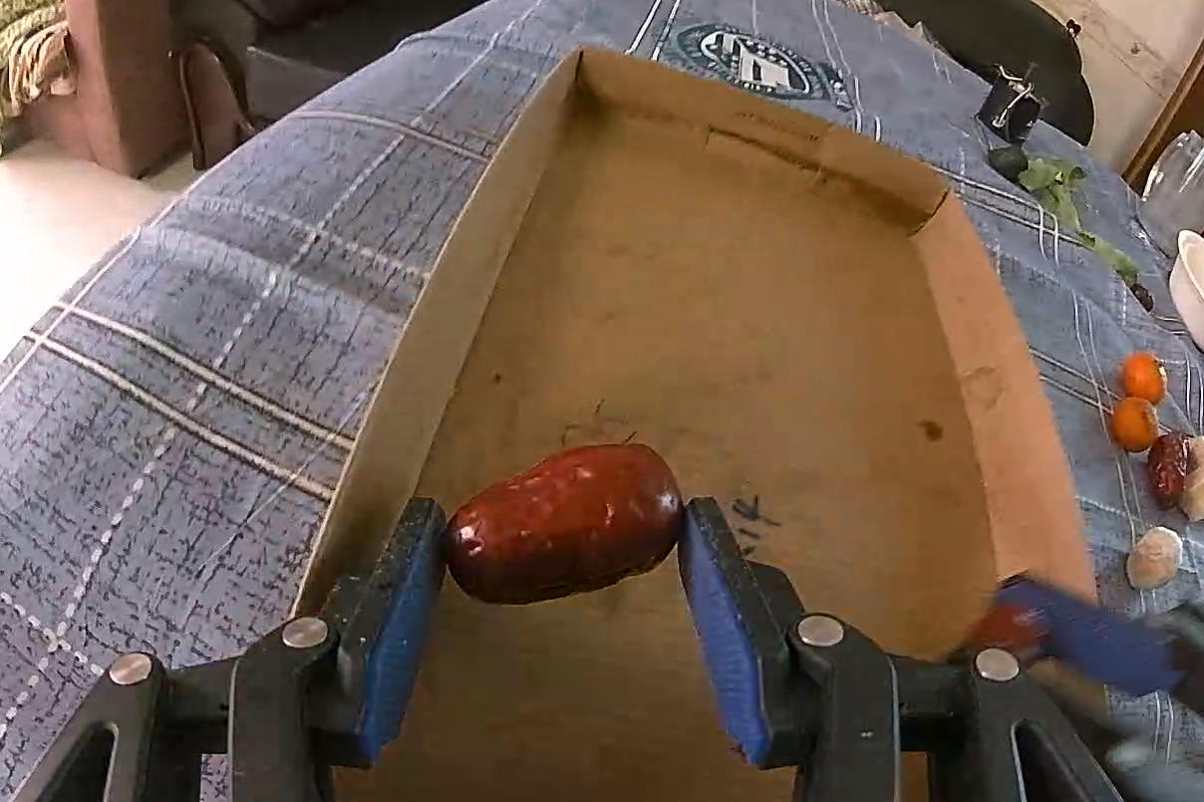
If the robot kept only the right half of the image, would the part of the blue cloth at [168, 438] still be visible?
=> no
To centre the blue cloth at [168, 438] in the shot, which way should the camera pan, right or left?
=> left
